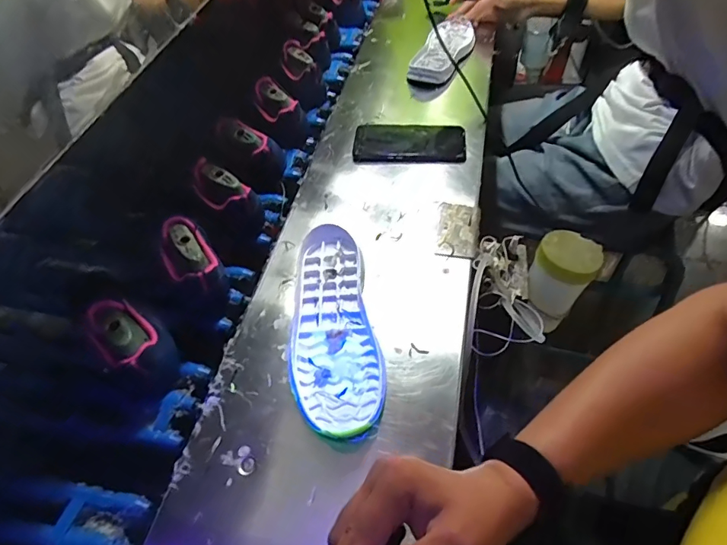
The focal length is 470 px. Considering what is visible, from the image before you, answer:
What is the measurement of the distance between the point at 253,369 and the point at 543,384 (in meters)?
0.93

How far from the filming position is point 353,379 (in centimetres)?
45.7

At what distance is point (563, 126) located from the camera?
812 mm

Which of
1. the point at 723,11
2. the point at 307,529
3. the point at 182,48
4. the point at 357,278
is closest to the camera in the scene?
the point at 307,529

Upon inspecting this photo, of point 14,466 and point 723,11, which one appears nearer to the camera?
point 14,466

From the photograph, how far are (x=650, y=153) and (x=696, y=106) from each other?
0.277 feet

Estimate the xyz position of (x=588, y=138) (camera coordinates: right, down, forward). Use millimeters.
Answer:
(368, -218, 769)

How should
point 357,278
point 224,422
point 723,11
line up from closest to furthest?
point 224,422 < point 357,278 < point 723,11

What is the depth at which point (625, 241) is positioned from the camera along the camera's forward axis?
32.48 inches

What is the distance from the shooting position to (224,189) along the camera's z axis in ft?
1.96

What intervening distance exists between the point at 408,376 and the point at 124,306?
0.30m

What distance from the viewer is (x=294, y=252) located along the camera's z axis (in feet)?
1.88

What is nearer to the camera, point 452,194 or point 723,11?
point 452,194

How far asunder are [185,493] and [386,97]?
0.62 metres

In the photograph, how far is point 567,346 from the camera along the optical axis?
1.07 metres

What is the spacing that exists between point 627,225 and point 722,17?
0.33 metres

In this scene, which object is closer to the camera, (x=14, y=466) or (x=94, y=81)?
(x=14, y=466)

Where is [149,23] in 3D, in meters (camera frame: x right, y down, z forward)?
(-0.471, -0.549, 1.036)

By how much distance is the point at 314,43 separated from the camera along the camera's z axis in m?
0.86

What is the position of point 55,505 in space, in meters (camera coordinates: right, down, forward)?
(-0.292, 0.220, 0.446)

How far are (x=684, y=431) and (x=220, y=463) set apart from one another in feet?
1.24

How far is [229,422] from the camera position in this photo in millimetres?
449

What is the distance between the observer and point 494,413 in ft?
1.85
